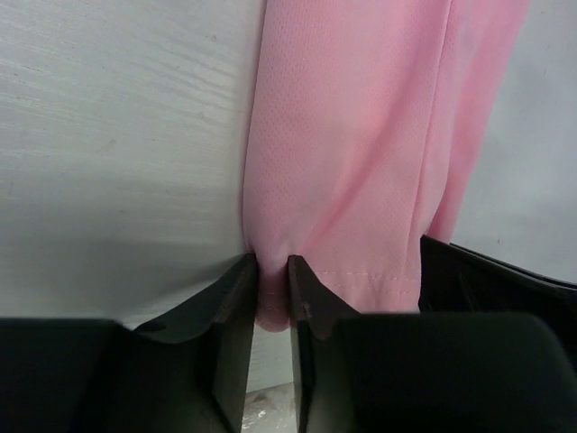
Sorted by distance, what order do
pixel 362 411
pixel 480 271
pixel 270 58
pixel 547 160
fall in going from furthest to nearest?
pixel 547 160, pixel 480 271, pixel 270 58, pixel 362 411

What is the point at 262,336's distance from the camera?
0.554 feet

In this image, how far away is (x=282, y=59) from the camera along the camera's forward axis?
122 mm

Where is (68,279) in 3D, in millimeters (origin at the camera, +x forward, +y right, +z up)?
(110, -68, -18)

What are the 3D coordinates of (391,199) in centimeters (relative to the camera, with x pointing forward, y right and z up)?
(16.3, 5.0, 1.0)

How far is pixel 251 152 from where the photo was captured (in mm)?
129

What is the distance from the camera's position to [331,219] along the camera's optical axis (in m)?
0.149

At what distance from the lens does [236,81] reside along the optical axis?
12.2 centimetres

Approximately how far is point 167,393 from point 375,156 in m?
0.127

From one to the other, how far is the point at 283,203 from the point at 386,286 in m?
0.072

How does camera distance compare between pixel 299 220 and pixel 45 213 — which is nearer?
pixel 45 213

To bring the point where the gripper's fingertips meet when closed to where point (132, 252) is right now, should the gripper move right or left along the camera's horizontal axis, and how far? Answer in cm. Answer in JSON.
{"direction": "left", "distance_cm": 4.6}

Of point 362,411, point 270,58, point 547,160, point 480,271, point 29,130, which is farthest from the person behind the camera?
point 547,160

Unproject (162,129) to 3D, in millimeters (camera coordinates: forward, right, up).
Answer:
(113, -39, 30)

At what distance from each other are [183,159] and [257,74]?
4.0cm

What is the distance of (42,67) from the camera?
0.091 metres

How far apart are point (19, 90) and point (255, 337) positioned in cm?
12.9

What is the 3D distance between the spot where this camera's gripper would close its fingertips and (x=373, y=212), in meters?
0.051

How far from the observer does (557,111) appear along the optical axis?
0.936 ft

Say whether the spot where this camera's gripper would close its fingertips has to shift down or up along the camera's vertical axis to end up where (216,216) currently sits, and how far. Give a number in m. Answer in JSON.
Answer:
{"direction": "up", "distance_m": 0.019}

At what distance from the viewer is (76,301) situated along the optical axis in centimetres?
11.4

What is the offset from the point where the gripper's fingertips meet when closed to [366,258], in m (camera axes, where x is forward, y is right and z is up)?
(0.013, 0.043, 0.000)

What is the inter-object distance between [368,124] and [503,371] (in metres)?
0.130

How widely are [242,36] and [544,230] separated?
37.5 centimetres

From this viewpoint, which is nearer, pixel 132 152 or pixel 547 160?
pixel 132 152

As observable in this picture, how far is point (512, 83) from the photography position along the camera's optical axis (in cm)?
23.1
